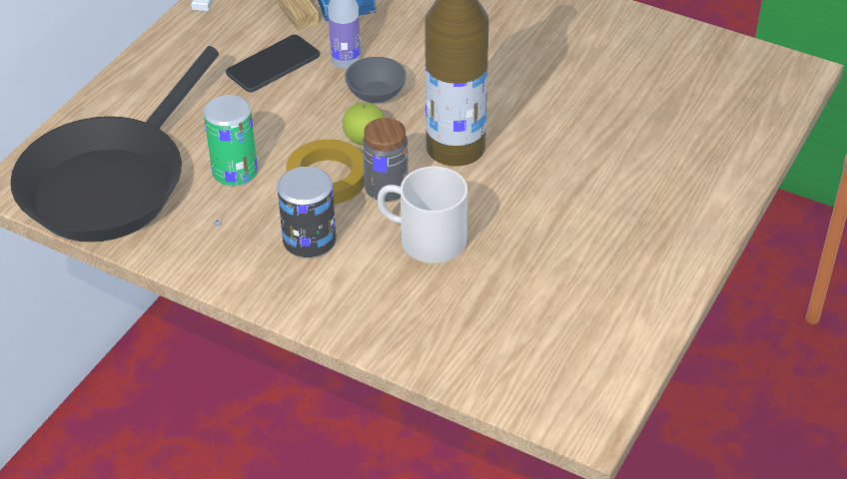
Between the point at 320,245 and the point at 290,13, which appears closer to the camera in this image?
the point at 320,245

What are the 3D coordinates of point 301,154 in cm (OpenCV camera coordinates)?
(-17.7, -12.4, 221.2)

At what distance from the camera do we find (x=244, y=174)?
2.185m

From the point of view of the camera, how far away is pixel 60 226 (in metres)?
2.140

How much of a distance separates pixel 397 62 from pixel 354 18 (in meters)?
0.093

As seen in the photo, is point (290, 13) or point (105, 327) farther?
point (105, 327)

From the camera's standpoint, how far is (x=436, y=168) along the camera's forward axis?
2.081 m

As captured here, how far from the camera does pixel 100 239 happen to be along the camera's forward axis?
6.929ft

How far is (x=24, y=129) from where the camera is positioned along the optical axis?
8.662 feet

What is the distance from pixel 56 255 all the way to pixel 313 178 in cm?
98.2

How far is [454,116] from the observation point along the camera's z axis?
2.159m

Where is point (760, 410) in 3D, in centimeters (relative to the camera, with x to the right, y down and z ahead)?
(66.9, 34.0, 303.2)

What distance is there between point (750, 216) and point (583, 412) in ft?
1.429

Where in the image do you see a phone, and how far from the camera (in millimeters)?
[272,63], 2385 millimeters

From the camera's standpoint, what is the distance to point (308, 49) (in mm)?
2410

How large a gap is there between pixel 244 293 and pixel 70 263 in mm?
966

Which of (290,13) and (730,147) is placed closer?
(730,147)

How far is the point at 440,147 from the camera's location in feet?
7.245
